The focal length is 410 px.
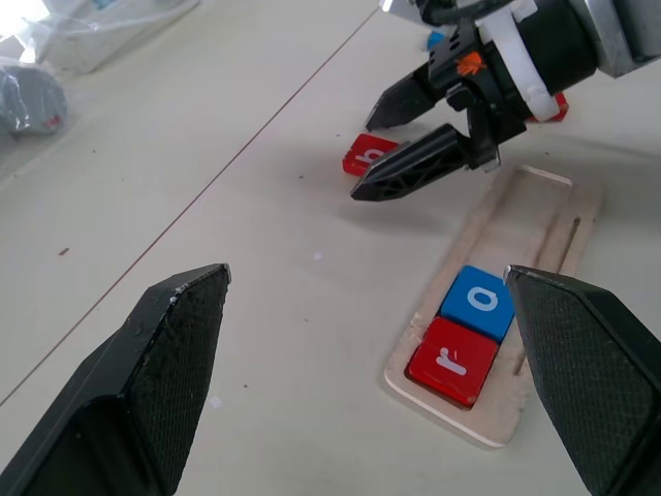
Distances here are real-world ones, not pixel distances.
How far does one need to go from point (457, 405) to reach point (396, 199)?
117 millimetres

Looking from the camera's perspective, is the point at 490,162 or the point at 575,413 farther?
the point at 490,162

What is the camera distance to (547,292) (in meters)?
0.083

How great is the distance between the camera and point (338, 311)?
0.198m

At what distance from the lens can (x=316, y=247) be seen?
0.222m

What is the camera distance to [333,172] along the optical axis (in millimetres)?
255

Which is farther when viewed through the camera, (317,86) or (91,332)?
(317,86)

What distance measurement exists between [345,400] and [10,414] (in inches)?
6.18

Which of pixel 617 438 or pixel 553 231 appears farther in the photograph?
pixel 553 231

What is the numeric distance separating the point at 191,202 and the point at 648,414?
0.246m

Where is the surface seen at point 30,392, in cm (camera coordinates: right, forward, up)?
(-14.5, 19.3, -6.9)

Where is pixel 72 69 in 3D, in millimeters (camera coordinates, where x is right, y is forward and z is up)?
(-240, 374, 168)

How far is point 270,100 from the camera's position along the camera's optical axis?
0.312 m

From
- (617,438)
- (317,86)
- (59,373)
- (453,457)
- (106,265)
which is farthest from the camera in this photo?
(317,86)

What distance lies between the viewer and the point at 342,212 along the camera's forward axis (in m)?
0.234

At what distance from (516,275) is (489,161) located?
0.385ft

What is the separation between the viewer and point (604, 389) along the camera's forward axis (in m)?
0.066

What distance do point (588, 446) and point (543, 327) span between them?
0.023m

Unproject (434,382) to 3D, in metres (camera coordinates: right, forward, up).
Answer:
(0.044, 0.173, -0.057)

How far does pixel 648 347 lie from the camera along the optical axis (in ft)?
0.205

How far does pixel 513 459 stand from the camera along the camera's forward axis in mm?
157

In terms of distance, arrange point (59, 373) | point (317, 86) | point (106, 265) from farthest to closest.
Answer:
point (317, 86) > point (106, 265) > point (59, 373)

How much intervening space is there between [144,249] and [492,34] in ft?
0.706
